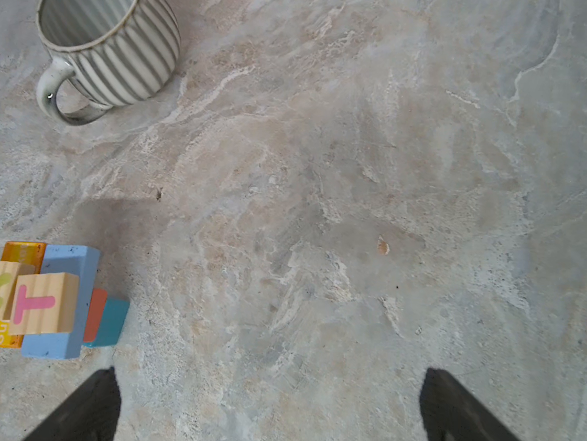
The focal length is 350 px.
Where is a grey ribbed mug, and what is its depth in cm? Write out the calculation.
Position in the image: (126, 58)
Endpoints: (50, 55), (169, 7)
Apparent size = sqrt((169 - 50)**2 + (55 - 7)**2) = 128 px
Real size ~ 9.3 cm
Depth = focal length * real size / apparent size = 350 * 9.3 / 128 = 25.4 cm
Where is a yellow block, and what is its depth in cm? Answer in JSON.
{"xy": [24, 252], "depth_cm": 22.2}
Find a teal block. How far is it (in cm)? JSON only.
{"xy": [115, 310], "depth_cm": 25.0}
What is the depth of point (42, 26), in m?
0.26
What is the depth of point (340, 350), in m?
0.23
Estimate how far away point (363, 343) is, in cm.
23.2
